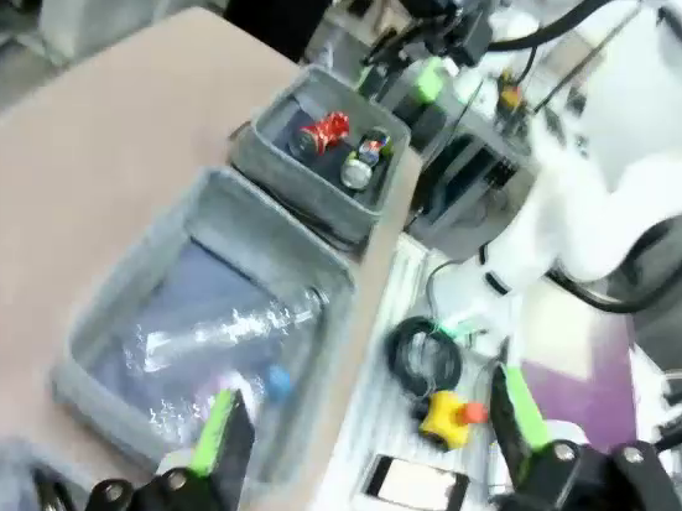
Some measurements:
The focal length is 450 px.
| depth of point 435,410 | 70.2 cm |
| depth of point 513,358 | 87.4 cm |
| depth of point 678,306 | 250.7 cm |
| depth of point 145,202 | 51.6 cm |
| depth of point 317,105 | 78.8 cm |
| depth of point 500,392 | 12.9 cm |
